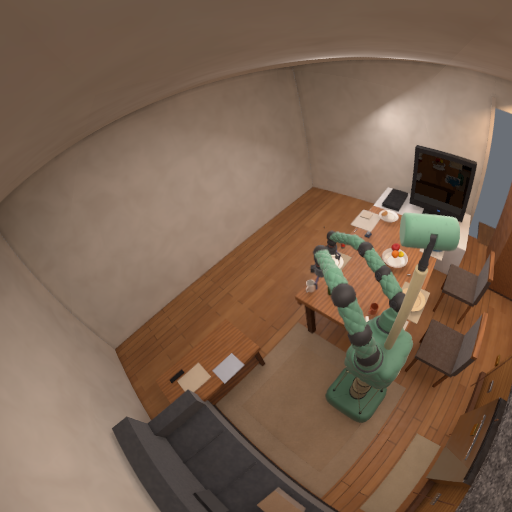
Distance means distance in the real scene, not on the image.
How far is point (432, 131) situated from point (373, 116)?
985 mm

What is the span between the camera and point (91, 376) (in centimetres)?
178.5

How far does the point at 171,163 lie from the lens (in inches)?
107.92

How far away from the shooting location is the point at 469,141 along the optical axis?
2.070 m

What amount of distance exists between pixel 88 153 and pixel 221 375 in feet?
8.832

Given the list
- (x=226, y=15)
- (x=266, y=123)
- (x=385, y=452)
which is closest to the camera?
(x=226, y=15)

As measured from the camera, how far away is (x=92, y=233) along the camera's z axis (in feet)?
7.690

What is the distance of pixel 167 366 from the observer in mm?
2702

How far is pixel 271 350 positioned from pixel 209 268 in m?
1.815

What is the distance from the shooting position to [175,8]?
0.129m

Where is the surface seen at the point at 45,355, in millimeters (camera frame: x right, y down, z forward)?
(-1722, 814, 1280)

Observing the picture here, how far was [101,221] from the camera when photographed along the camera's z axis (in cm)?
237.9

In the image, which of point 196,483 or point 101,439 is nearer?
point 101,439

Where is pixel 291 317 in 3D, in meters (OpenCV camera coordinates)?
(0.440, 0.762, 2.860)

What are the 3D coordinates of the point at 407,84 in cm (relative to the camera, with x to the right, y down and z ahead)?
(213.7, -241.9, 225.0)

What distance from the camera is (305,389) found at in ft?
7.045

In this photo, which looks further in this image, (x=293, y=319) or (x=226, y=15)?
(x=293, y=319)

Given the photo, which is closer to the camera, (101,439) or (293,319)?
(101,439)

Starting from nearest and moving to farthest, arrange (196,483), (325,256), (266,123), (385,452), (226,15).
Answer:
1. (226,15)
2. (325,256)
3. (196,483)
4. (385,452)
5. (266,123)

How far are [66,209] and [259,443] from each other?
3182 millimetres

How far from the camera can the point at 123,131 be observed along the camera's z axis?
7.048 ft

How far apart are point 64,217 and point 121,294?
4.328 ft

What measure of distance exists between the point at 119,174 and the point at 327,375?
3.201m
